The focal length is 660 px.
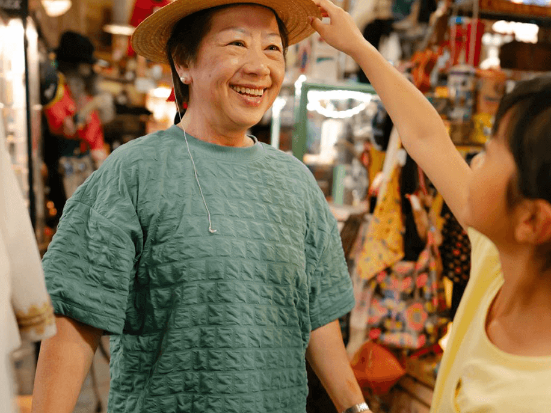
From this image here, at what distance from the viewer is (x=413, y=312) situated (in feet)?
10.3

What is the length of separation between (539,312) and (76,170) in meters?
4.53

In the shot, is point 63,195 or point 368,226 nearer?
point 368,226

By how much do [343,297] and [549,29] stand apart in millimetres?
2963

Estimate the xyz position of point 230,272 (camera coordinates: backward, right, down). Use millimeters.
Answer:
(-1308, -89, 131)

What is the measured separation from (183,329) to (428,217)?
2.12m

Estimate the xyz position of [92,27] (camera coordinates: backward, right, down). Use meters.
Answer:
(-7.00, -1.85, -1.81)

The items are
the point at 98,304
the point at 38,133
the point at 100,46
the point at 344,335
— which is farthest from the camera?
the point at 100,46

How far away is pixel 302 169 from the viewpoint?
154cm

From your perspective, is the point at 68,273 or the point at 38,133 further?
the point at 38,133

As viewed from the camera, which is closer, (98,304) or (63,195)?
(98,304)

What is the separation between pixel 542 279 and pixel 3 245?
635 millimetres

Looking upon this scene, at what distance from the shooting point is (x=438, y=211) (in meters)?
3.16

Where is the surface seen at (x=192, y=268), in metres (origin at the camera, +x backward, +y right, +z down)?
(-1.29, -0.16, 0.12)

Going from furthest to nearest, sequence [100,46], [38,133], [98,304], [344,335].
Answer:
[100,46]
[38,133]
[344,335]
[98,304]

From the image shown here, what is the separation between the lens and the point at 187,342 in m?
1.29

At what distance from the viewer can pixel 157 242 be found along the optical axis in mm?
1303

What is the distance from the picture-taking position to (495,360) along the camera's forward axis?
811mm

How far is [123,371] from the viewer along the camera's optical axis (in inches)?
52.9

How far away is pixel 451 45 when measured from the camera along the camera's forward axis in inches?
147

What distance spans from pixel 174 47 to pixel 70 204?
431 millimetres

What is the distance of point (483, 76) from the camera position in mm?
3406

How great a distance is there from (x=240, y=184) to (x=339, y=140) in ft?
7.94
